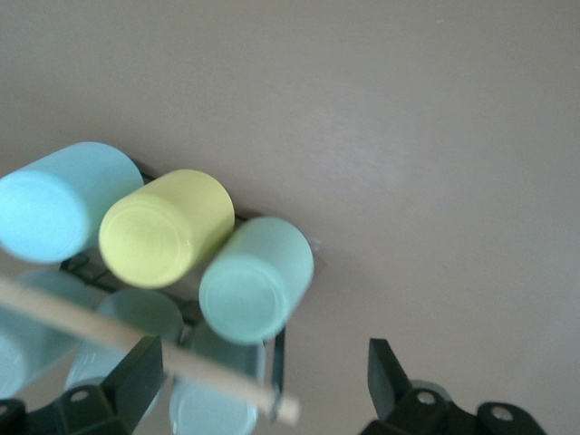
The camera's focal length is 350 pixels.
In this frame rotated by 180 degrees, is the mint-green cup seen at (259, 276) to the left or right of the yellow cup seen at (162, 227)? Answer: Left.
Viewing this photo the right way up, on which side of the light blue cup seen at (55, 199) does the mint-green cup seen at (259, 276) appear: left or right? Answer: Right.
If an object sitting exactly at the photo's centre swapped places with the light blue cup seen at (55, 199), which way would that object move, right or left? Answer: Left.
